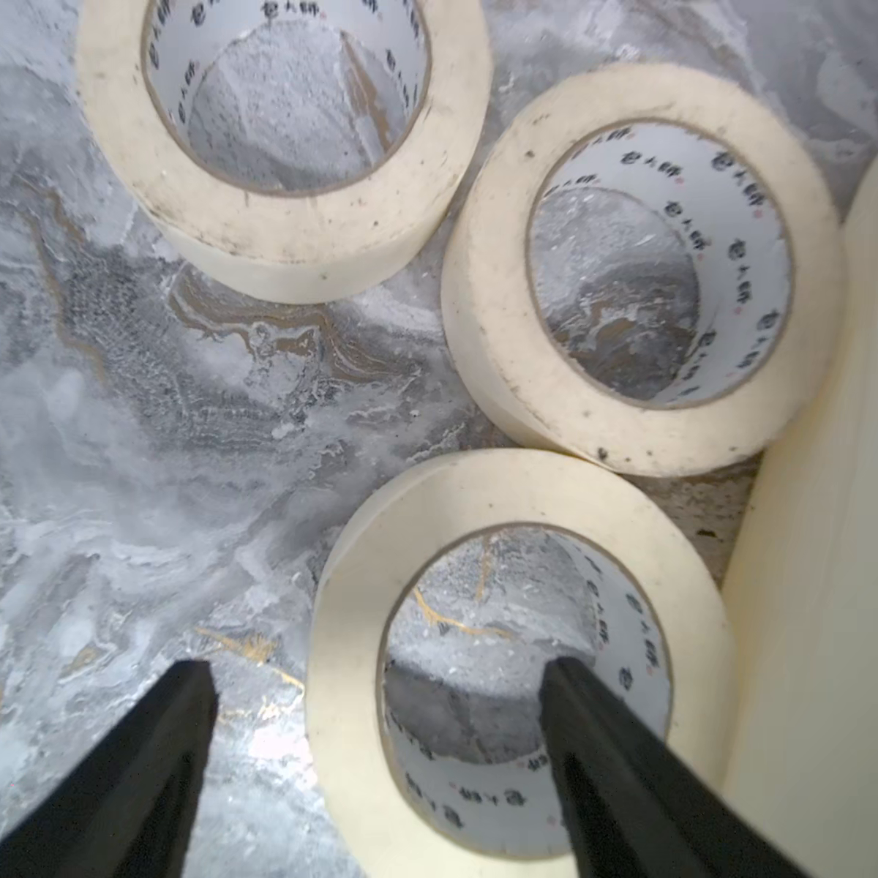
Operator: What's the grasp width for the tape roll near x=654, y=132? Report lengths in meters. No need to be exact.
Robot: 0.11 meters
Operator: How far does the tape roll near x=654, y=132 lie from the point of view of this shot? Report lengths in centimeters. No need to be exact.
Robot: 15 centimeters
